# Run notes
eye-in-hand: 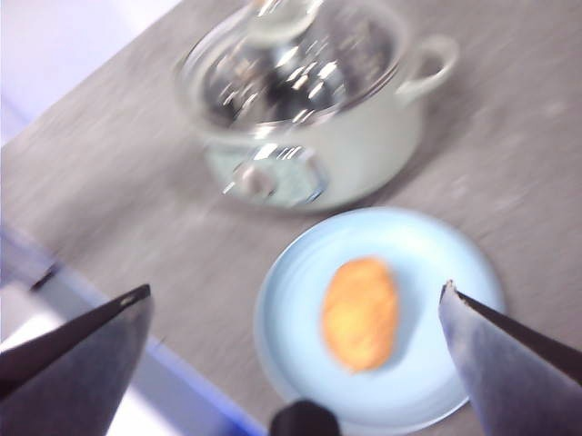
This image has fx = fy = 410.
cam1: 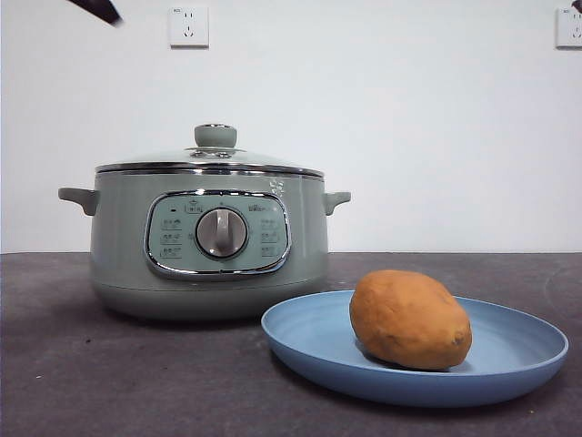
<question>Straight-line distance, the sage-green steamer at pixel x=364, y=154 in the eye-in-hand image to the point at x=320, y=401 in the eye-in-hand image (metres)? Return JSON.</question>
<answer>{"estimate_m": 0.213}</answer>
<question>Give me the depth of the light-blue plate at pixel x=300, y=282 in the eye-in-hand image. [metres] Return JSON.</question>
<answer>{"estimate_m": 0.398}</answer>
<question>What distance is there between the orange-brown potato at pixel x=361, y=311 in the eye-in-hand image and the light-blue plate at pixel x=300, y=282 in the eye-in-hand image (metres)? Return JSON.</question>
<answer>{"estimate_m": 0.100}</answer>
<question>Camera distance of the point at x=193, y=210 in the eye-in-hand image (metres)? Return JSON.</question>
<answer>{"estimate_m": 0.506}</answer>
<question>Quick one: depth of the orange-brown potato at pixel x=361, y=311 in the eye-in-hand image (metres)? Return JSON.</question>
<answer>{"estimate_m": 0.309}</answer>
